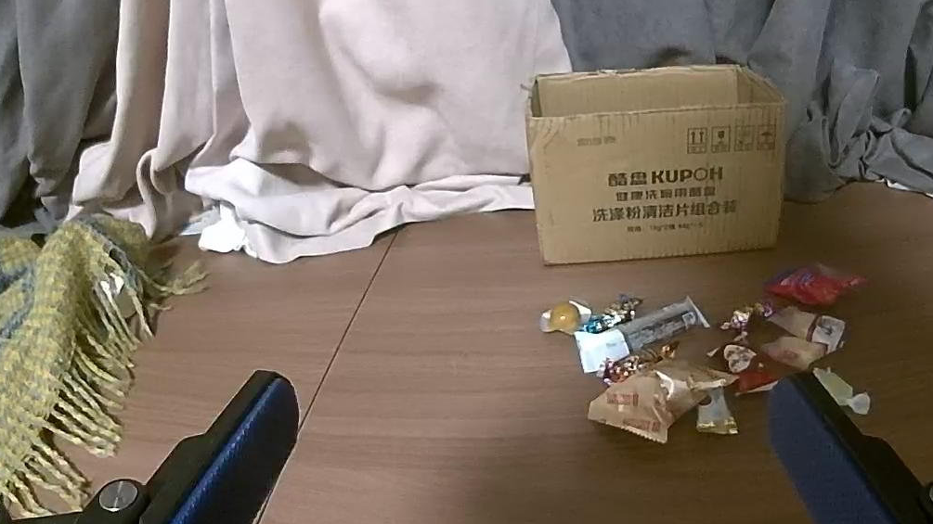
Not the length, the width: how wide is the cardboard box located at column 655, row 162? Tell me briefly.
227 millimetres wide.
